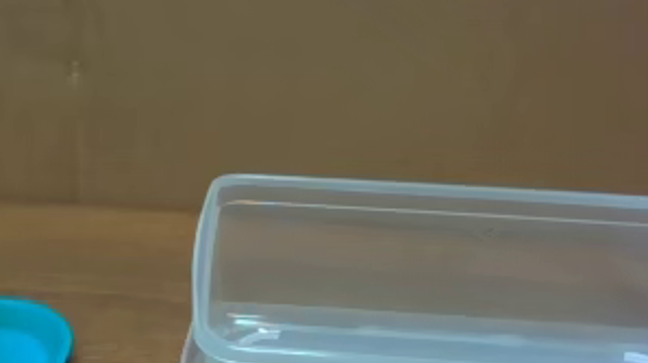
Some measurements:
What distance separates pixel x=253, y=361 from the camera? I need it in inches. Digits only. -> 10.2
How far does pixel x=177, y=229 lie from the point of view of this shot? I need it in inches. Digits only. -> 23.4
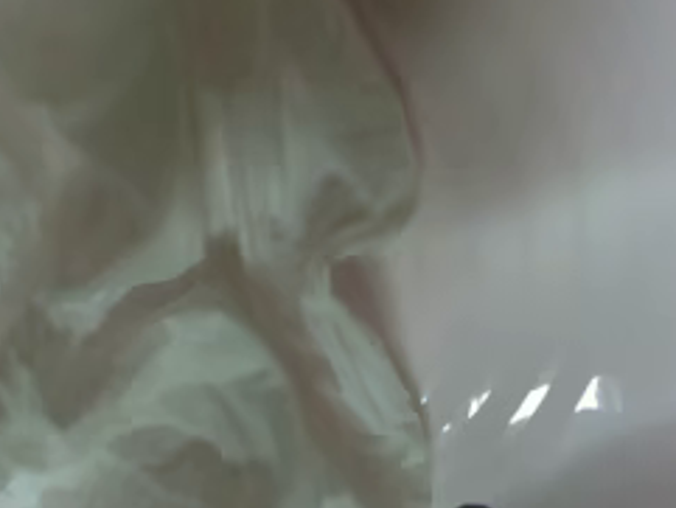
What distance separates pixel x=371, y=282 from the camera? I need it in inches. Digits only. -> 5.1
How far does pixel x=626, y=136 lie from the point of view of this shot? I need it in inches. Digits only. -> 4.7
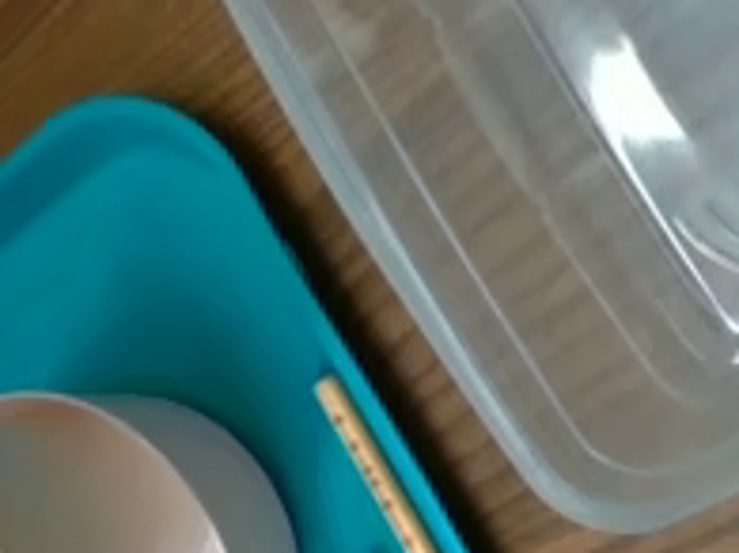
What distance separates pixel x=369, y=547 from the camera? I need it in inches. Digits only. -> 13.6
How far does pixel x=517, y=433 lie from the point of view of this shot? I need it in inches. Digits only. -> 8.0
